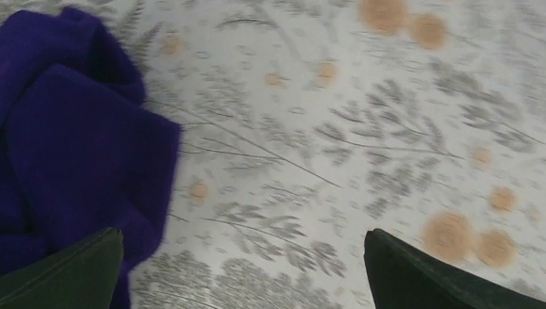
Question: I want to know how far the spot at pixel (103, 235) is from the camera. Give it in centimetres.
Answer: 13.0 cm.

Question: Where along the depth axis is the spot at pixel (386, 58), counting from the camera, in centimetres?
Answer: 32.0 cm.

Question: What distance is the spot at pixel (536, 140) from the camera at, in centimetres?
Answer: 33.4 cm.

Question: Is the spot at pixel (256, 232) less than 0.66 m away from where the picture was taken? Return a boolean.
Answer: True

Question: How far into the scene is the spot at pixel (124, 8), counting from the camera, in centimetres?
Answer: 29.2 cm.

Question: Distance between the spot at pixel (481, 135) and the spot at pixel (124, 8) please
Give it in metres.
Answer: 0.285 m.

